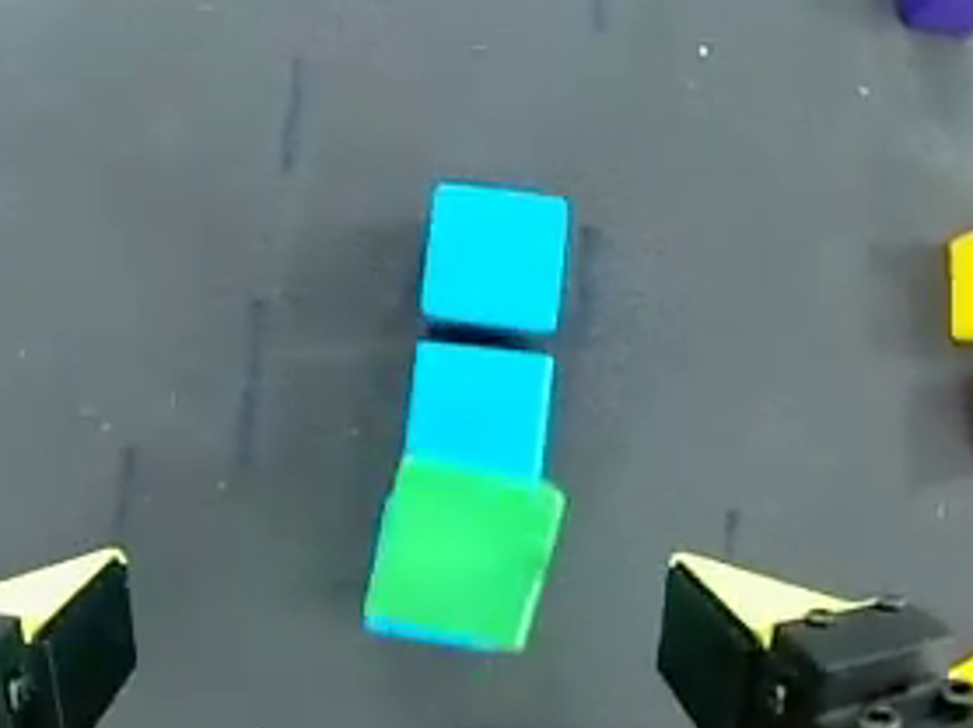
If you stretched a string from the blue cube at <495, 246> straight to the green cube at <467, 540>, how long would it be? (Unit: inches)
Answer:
2.6 in
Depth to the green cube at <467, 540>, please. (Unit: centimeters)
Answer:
12.4 cm
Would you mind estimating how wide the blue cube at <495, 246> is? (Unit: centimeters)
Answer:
2.9 cm
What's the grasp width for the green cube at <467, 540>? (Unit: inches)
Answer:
1.2 in
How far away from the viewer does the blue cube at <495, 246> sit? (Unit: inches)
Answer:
6.3 in
